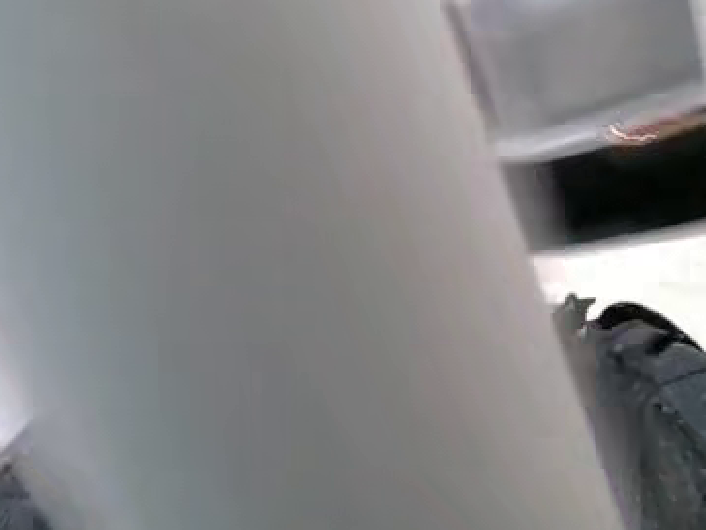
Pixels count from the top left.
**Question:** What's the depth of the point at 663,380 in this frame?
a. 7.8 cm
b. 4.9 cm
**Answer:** a. 7.8 cm

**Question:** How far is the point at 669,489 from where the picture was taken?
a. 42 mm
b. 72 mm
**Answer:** b. 72 mm

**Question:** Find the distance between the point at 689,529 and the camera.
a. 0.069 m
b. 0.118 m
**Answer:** a. 0.069 m

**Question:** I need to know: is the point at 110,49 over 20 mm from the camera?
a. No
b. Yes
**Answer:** b. Yes

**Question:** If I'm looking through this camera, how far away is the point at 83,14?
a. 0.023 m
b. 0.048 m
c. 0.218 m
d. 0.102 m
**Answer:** b. 0.048 m

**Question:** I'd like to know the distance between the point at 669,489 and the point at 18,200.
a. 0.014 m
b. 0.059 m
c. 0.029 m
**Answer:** b. 0.059 m

